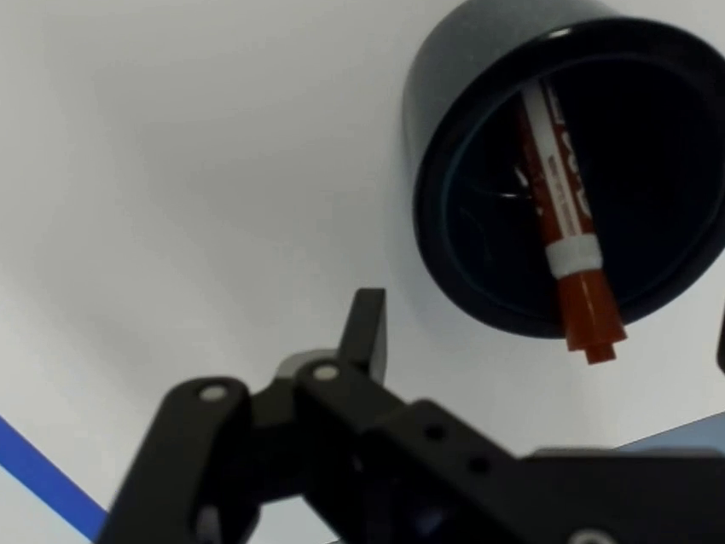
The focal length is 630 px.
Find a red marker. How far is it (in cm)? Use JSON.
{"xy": [565, 188], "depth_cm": 20.0}
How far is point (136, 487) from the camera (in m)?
0.086
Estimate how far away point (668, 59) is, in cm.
16.3
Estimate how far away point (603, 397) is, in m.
0.357
